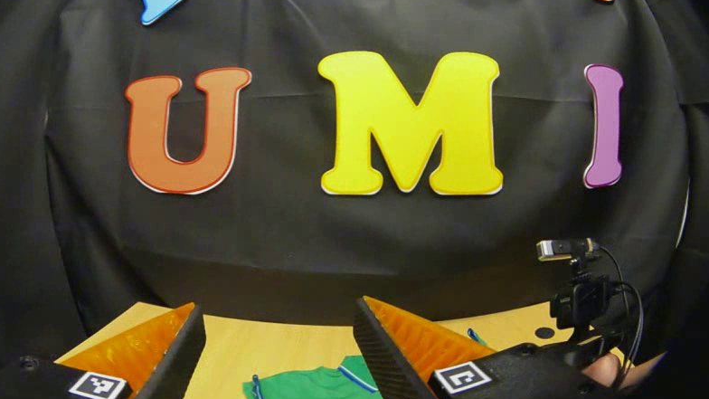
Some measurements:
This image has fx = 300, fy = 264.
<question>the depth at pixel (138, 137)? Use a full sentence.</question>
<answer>Relative to the camera, pixel (138, 137) sits at a depth of 43.6 cm.</answer>
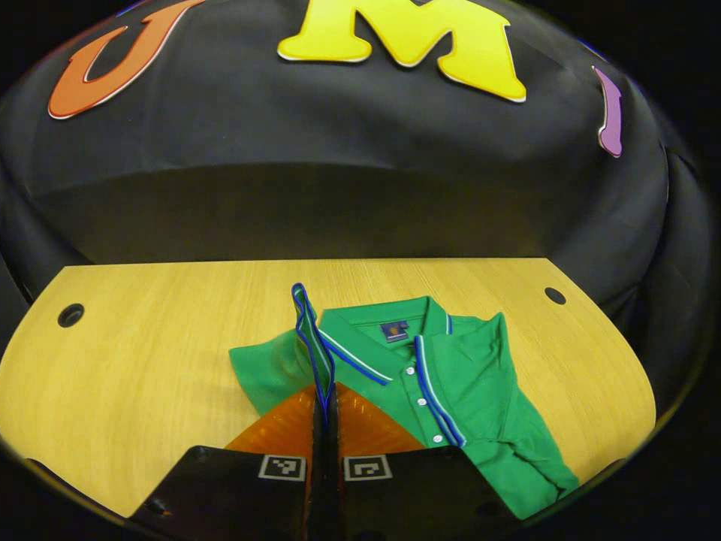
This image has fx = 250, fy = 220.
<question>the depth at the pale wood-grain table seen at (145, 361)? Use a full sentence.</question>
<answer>Relative to the camera, the pale wood-grain table seen at (145, 361) sits at a depth of 16.0 cm.</answer>
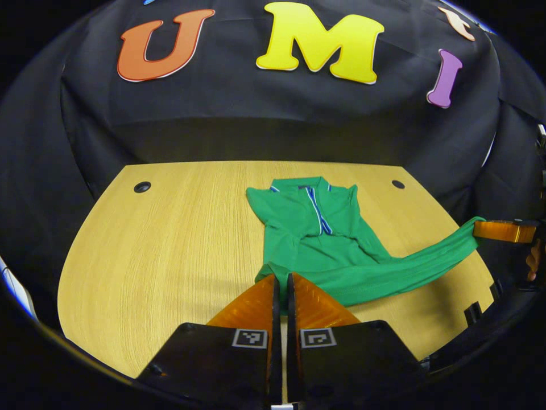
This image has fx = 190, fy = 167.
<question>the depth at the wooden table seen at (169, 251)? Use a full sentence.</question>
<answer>Relative to the camera, the wooden table seen at (169, 251) sits at a depth of 31.3 cm.</answer>
